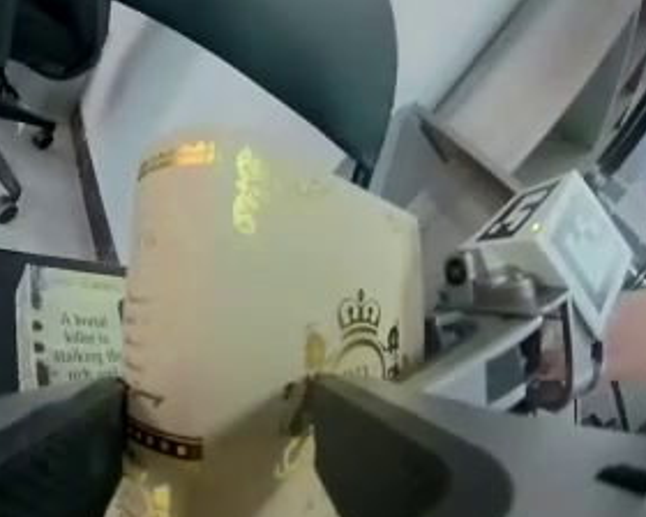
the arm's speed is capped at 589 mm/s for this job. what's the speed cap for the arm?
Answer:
589 mm/s
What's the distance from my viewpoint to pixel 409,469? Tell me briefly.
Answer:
I'd estimate 6.9 cm.
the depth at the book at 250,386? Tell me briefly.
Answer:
Approximately 9.8 cm.
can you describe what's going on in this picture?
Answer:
a gripper's dark jaws are around a cream-coloured object with gold and dark decoration, including a crown emblem. some printed text shows on something off to the left, and a white boxy device sits on the right. there's a dark rounded shape at the top and part of a wheeled chair in the top left corner.
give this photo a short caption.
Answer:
a robot gripper at work on a cream item with a crown design in an indoor room.
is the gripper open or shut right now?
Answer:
open, with the cream item between its jaws
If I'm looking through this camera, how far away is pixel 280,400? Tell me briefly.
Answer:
Close to 10.5 cm.
